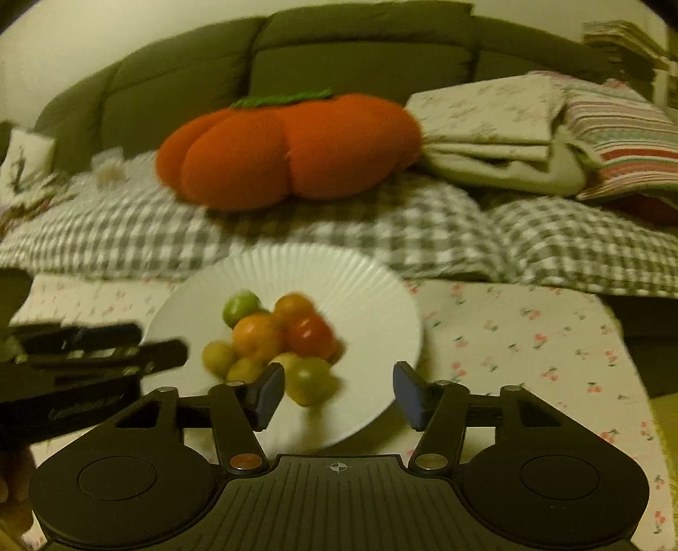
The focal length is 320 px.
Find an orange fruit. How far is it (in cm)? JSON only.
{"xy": [257, 337], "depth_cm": 21.8}
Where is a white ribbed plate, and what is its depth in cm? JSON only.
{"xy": [368, 307], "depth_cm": 25.5}
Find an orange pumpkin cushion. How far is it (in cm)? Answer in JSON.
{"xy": [326, 150], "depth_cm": 28.6}
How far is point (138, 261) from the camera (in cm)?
33.2
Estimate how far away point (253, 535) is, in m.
0.038
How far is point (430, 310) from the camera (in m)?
0.273
